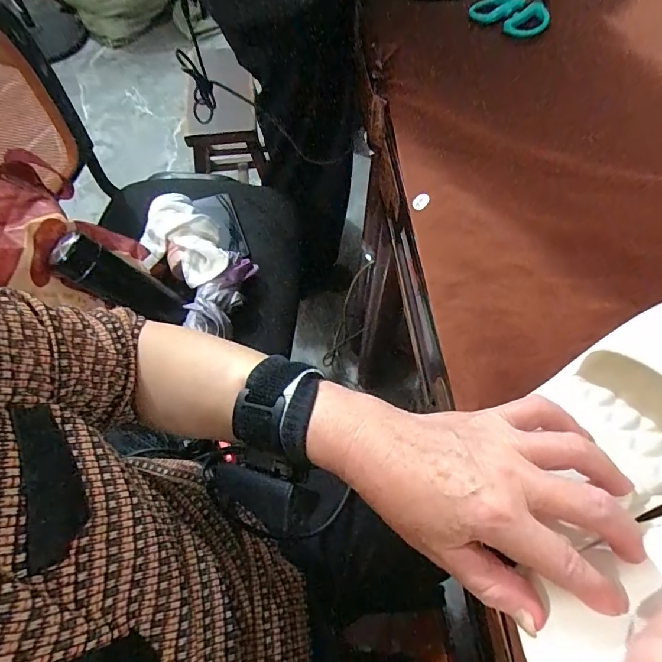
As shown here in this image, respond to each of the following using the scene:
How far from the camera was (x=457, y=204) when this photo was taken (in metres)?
0.358

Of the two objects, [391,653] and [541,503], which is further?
[391,653]

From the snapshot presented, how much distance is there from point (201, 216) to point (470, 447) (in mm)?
635

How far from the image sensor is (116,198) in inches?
36.51

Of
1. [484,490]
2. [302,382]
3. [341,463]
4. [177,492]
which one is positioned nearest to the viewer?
[484,490]

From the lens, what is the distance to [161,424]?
31.1cm

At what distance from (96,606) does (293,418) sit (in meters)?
0.133

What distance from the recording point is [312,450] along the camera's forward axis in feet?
0.806

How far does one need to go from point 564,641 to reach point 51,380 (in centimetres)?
30.8

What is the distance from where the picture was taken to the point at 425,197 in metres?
0.367

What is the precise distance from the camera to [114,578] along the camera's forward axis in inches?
8.72

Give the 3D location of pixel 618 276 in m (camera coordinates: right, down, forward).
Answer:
(0.224, -0.043, 0.332)

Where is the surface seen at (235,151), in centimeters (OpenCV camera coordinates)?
(-30.1, -56.6, 134.2)

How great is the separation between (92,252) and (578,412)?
0.586 m

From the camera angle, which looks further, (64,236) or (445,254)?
(64,236)

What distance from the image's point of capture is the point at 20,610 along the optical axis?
6.91 inches

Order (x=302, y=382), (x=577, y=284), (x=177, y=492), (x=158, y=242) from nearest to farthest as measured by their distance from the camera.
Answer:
(x=302, y=382)
(x=577, y=284)
(x=177, y=492)
(x=158, y=242)

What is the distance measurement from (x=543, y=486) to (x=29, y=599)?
235 mm

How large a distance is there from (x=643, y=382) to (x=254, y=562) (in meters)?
0.315

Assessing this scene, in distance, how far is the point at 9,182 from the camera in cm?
57.2

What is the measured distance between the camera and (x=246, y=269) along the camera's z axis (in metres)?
0.716

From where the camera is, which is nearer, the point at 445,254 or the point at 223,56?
the point at 445,254

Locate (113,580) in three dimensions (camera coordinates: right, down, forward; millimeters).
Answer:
(-113, 130, 221)
